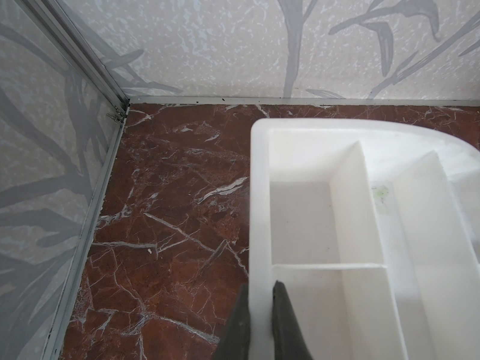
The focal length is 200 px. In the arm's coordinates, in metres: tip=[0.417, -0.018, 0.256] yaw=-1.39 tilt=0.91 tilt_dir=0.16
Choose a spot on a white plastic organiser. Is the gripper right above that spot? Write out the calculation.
White plastic organiser: at (467, 301)
Spot straight below the gripper: (263, 293)
Gap right in the picture: about 0.142 m
Gap up in the picture: about -0.009 m
Picture right, in the arm's axes = (cos(yaw), sin(yaw)) = (cos(-1.39), sin(-1.39)) = (0.180, -0.984)
Picture up, in the arm's axes = (-sin(yaw), cos(yaw)) = (0.984, 0.180)
Move = gap right * picture right + gap up * picture up = 0.142 * (0.180, -0.984) + (-0.009) * (0.984, 0.180) = (0.017, -0.141) m
Target = tip + move = (0.417, -0.018) + (0.017, -0.141) = (0.434, -0.159) m
Distance to move = sqrt(0.017^2 + (-0.141)^2) = 0.142 m
Lined up (within 0.02 m)? 0.142 >= 0.02, so no
